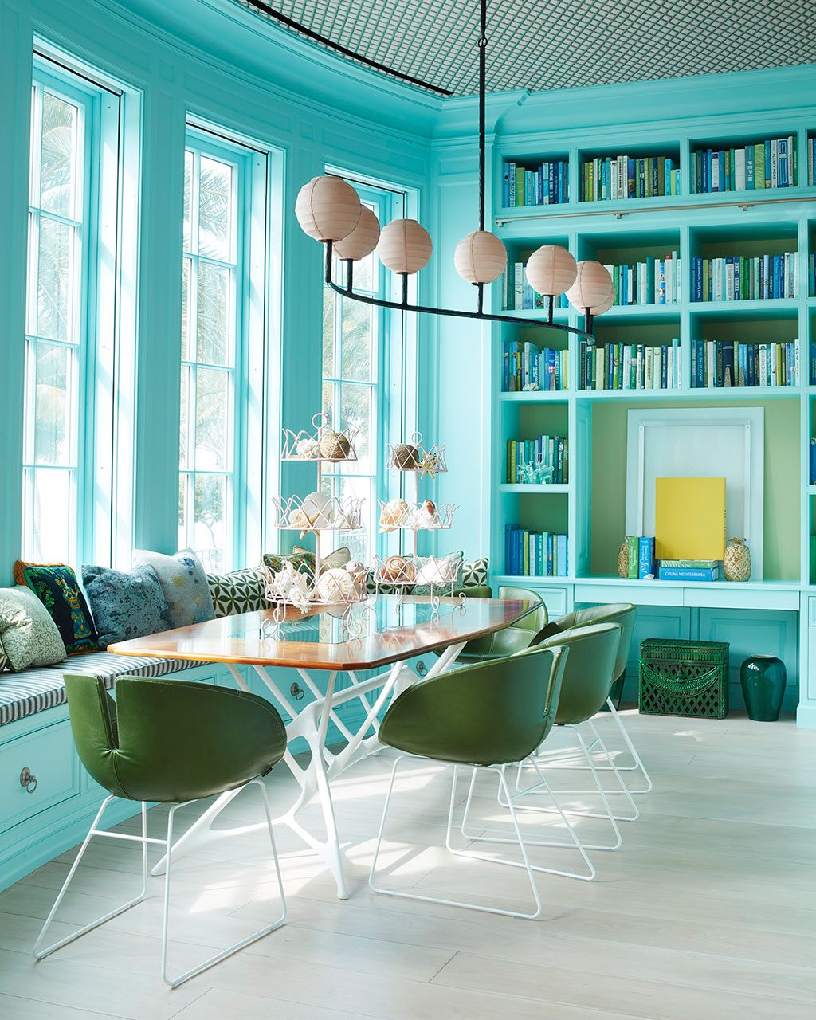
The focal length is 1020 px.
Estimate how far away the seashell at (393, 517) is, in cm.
434.4
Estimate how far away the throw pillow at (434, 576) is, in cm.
563.7
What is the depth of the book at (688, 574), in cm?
614.1
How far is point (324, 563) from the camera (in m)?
5.277
